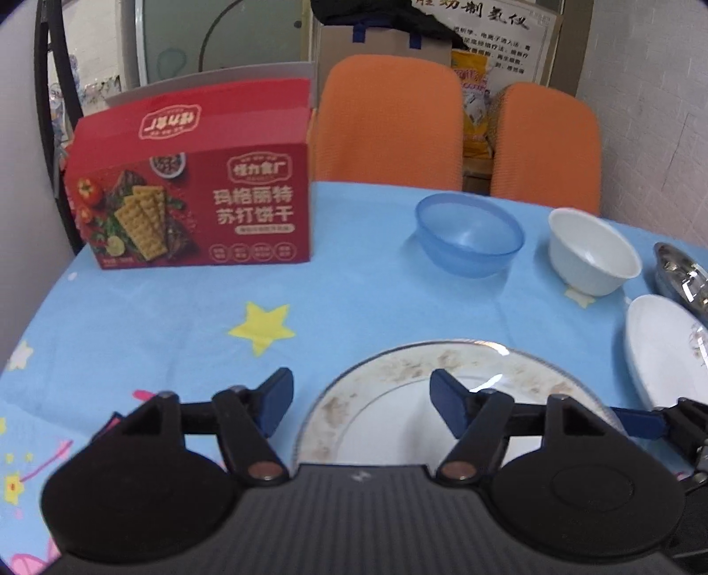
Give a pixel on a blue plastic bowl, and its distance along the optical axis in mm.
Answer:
(469,235), 326 mm

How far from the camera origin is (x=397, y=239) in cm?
32.2

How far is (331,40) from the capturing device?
80.2 centimetres

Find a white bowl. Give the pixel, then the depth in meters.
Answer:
(593,252), 0.316 meters

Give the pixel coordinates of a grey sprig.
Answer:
(698, 340)

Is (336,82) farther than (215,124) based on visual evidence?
Yes

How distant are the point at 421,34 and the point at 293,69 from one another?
0.86 metres

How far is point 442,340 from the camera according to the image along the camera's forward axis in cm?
21.7

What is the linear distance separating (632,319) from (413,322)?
0.681ft

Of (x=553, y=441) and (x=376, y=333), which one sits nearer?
(x=553, y=441)

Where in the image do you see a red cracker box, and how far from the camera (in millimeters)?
(195, 195), 227 millimeters

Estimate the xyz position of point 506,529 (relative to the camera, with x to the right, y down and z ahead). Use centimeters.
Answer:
(2.5, 4.1, 4.2)

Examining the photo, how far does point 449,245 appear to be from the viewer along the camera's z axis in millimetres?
249

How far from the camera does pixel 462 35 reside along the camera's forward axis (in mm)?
896

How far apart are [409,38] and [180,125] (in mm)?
942

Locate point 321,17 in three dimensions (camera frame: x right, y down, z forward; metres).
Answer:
(-0.136, -0.867, 0.755)

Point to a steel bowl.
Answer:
[684,274]

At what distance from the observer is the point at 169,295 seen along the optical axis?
0.807ft

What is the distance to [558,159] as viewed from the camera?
758 millimetres

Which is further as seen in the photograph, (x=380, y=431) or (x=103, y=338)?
(x=103, y=338)

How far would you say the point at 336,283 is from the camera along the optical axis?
10.68 inches

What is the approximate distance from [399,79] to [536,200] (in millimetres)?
495
